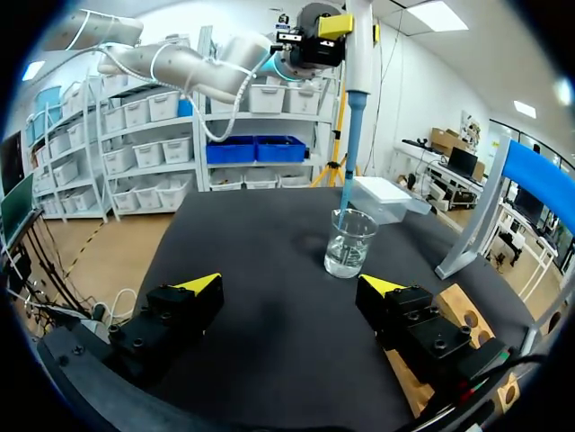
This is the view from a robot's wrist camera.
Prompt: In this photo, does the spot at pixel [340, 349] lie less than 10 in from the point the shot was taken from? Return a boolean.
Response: true

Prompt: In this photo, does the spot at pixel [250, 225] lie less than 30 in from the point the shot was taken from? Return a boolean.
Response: true

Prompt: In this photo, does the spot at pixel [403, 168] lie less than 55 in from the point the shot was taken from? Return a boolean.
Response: false

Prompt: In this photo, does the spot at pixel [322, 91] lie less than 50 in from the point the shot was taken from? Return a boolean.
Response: false

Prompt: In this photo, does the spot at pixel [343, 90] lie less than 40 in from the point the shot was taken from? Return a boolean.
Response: false

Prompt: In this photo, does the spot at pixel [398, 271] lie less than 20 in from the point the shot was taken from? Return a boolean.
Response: true

